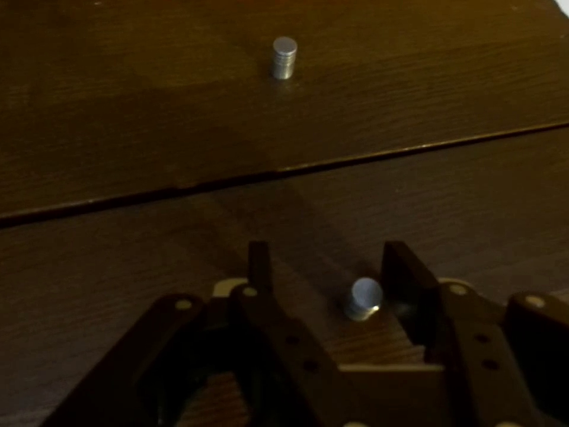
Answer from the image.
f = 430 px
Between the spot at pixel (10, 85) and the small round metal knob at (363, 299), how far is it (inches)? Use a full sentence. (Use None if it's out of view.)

The spot at pixel (10, 85) lies at a distance from the small round metal knob at (363, 299) of about 7.3 inches.

